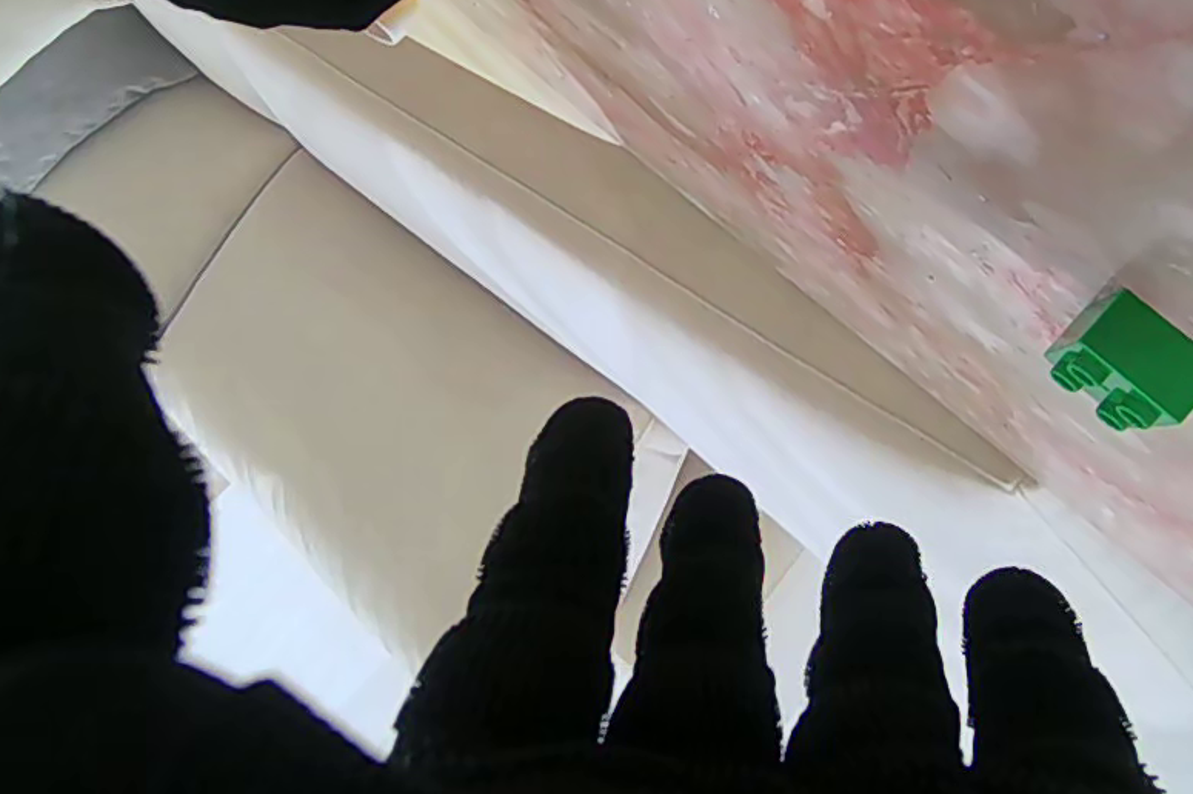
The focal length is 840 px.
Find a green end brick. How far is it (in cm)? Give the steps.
Pixel: (1127, 360)
Endpoints: (1098, 407), (1169, 322)
Size in the image = √((1169 − 1098)² + (407 − 322)²) = 111 px
Actual size ≈ 3.1 cm
Distance from the camera = focal length × actual size / size in the image = 840 × 3.1 / 111 = 23.5 cm
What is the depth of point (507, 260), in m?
0.582
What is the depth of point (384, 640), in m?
0.525
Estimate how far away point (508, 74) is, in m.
0.620
